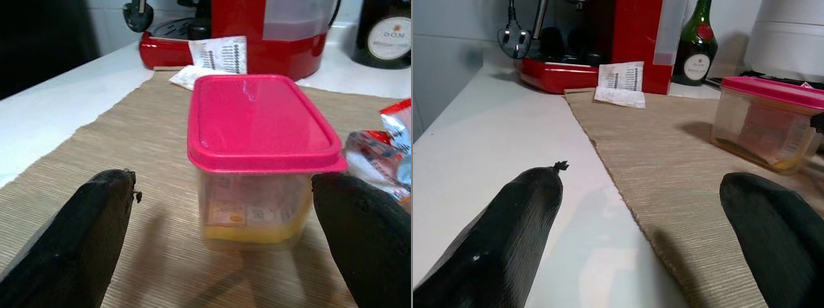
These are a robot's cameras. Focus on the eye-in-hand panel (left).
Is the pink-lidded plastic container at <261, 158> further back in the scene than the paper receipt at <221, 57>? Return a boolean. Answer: false
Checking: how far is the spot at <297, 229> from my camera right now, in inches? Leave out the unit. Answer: 5.4
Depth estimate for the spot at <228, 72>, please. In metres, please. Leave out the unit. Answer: 0.339
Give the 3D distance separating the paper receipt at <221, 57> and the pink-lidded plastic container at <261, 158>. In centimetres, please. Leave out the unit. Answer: 25.9
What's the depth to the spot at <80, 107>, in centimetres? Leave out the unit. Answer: 28.5
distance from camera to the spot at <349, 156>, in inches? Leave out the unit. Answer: 6.2
